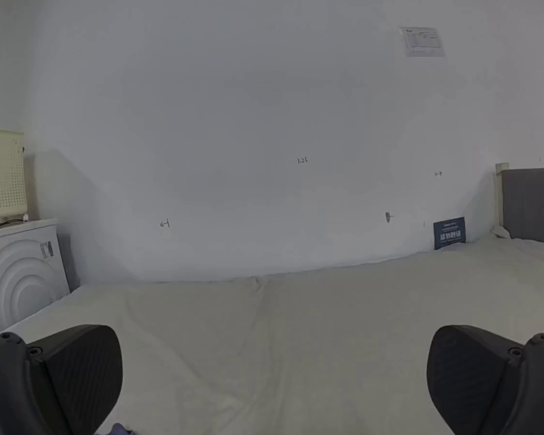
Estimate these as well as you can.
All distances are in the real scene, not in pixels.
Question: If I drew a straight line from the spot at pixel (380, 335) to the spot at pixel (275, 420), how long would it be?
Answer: The spot at pixel (380, 335) and the spot at pixel (275, 420) sit about 32 centimetres from each other.

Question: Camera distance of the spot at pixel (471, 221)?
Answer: The depth at the spot at pixel (471, 221) is 110 centimetres.

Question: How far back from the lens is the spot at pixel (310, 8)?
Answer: The picture puts the spot at pixel (310, 8) at a depth of 102 centimetres.

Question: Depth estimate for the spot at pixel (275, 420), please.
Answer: The camera sees the spot at pixel (275, 420) at a depth of 37 centimetres.

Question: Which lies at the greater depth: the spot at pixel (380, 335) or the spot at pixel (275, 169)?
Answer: Between the spot at pixel (380, 335) and the spot at pixel (275, 169), the object deeper in the scene is the spot at pixel (275, 169).

